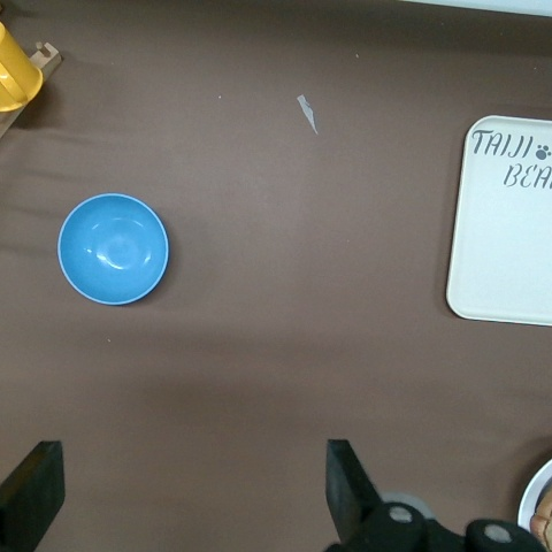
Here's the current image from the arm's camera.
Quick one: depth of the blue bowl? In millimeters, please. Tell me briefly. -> From where the picture was taken, the blue bowl is about 572 millimeters away.
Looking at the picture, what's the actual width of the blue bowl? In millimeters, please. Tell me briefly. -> The blue bowl has a width of 134 millimeters.
